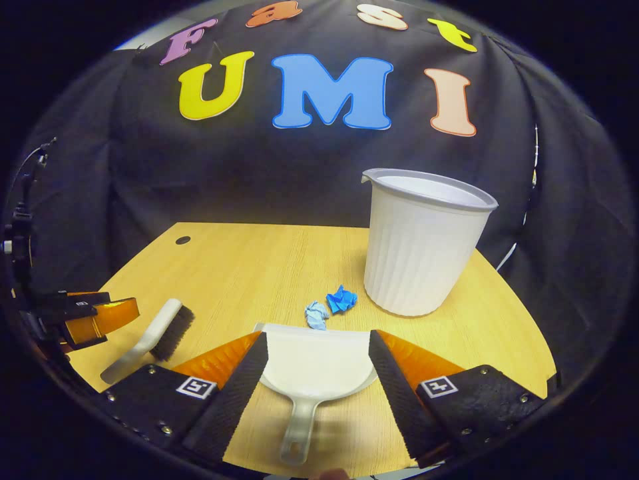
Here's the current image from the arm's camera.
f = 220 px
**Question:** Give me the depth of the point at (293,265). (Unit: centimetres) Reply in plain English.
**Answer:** 48.3 cm.

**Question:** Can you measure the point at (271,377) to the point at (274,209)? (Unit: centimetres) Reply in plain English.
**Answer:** About 51.6 cm.

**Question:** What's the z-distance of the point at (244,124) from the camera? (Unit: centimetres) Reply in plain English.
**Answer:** Looks like 48.3 cm.

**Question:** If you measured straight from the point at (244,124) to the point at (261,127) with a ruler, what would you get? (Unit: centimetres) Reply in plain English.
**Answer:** About 5.3 cm apart.

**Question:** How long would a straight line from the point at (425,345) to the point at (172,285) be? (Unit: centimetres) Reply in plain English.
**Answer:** Close to 52.7 cm.

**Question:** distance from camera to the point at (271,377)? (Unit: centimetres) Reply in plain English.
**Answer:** Around 23.5 cm.

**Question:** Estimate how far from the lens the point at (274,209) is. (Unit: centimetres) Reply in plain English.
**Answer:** The camera is 63.1 cm from the point at (274,209).

